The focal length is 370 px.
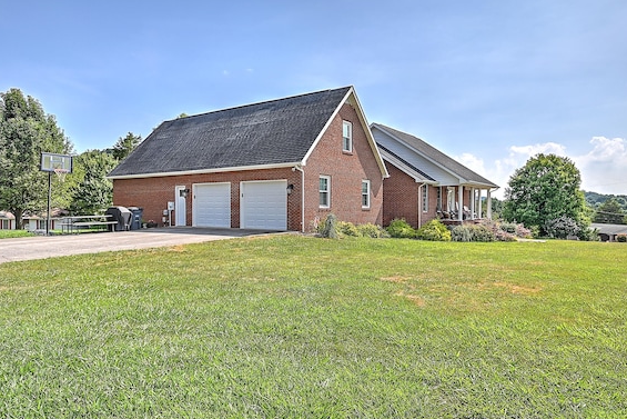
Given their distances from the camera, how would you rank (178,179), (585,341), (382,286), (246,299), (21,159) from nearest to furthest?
1. (585,341)
2. (246,299)
3. (382,286)
4. (178,179)
5. (21,159)

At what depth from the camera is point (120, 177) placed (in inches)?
876

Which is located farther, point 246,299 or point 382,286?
point 382,286

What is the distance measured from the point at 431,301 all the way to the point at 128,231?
1582 centimetres

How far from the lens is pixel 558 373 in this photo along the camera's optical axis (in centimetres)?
306

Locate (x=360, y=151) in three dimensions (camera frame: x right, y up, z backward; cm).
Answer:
(249, 307, -1986)

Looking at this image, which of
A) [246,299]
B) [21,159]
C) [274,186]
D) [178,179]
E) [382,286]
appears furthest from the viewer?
[21,159]

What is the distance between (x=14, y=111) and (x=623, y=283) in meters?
35.1

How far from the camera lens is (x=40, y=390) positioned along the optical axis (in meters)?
2.84

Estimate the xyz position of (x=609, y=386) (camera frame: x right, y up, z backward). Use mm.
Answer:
(2298, -1368, -2853)

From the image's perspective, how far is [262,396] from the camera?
2736mm

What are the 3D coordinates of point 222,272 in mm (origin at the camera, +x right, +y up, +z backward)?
(-1774, -1236, -7359)

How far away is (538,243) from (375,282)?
13689mm

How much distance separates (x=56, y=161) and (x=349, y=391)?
19.0 meters

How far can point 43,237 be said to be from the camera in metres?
14.5

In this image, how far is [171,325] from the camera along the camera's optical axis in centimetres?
427

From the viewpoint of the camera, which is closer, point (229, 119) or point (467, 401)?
point (467, 401)

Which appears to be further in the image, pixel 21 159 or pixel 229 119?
pixel 21 159

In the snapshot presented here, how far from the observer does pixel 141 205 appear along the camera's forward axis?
2145cm

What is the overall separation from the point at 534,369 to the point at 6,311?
19.3 ft

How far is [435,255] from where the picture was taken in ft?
35.6

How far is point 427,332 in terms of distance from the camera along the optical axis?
4.04 meters

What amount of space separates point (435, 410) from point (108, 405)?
2.27 m
